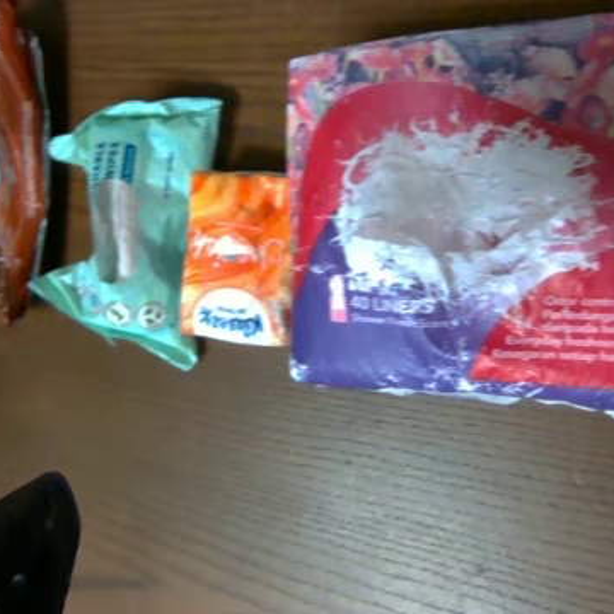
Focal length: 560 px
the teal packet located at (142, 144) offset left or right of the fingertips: left by 0.09 metres
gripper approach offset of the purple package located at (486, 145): 0.11 metres
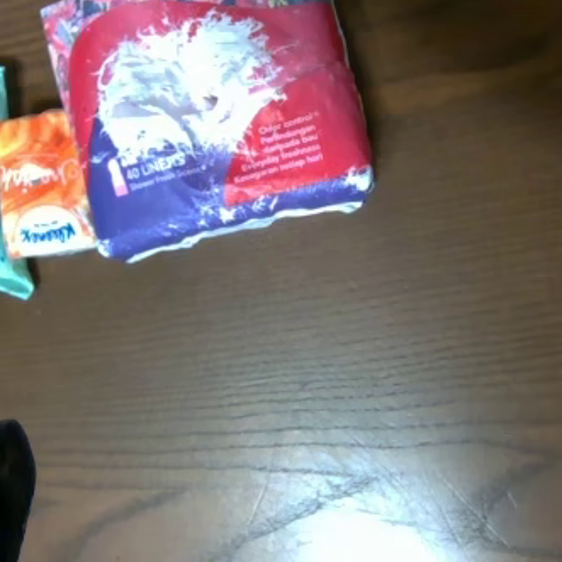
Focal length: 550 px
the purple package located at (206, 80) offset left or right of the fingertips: left by 0.04 metres
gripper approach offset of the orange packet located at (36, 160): 0.20 metres
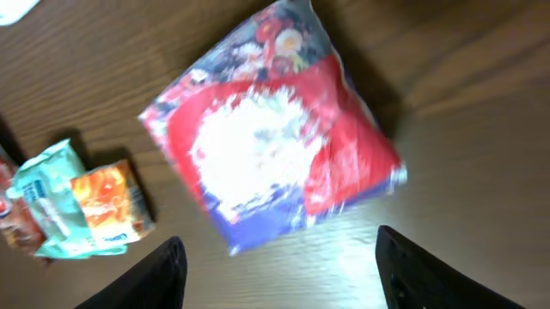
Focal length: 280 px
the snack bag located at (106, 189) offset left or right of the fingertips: left by 0.15 metres
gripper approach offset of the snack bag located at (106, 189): 0.14 metres
